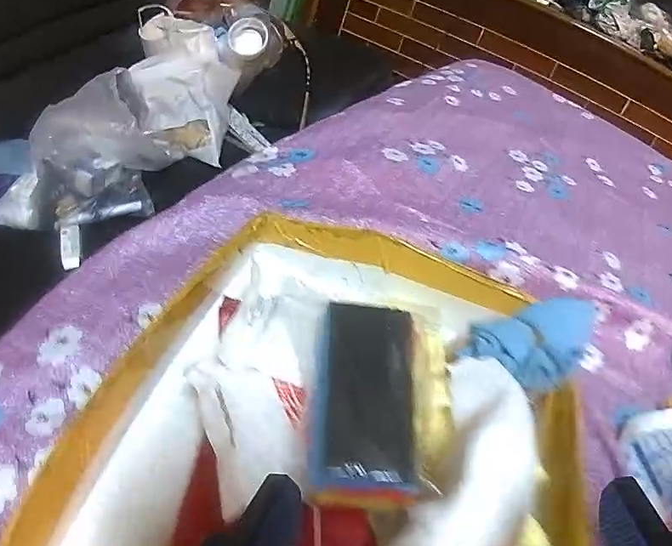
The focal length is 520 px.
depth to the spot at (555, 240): 16.5 in
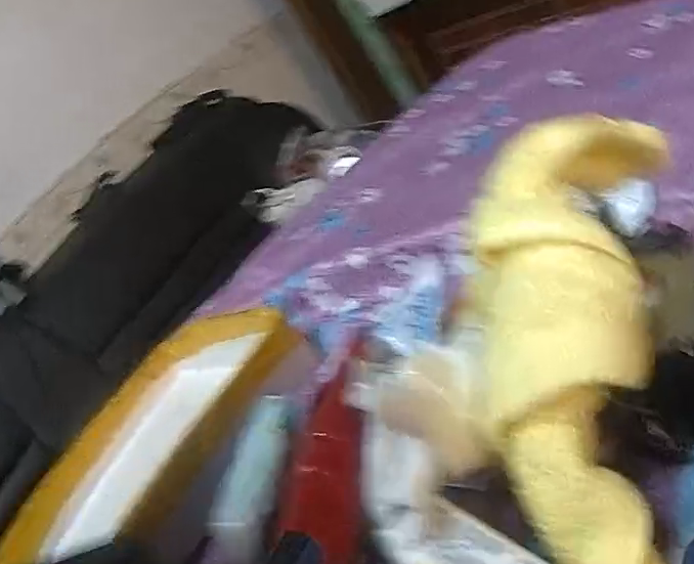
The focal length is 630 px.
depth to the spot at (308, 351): 15.5 in
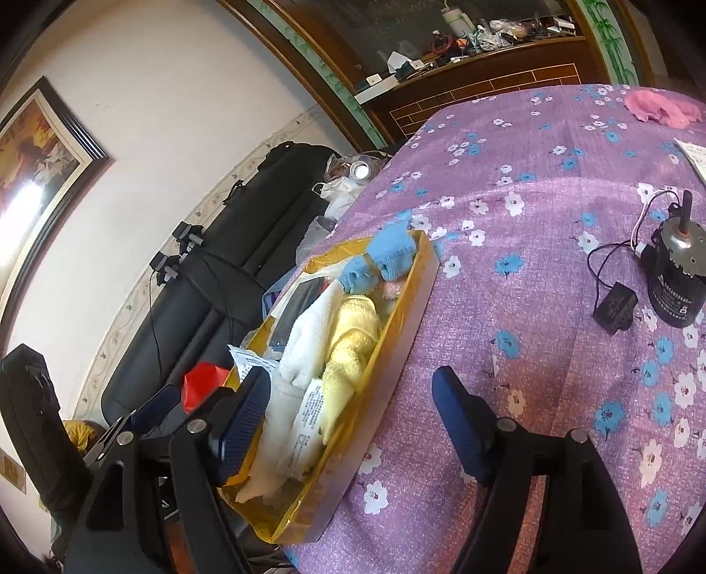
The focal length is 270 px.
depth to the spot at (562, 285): 6.8 in
